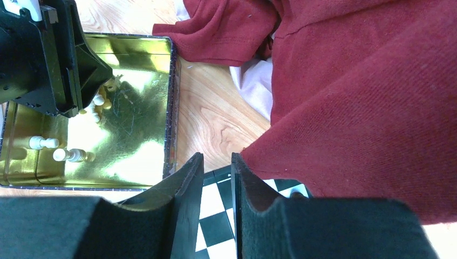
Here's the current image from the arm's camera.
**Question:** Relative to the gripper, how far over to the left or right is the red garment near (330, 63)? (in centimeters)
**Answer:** 6.5cm to the right.

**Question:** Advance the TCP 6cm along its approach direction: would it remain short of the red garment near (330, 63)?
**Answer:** No.

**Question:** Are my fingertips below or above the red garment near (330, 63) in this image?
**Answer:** Below.

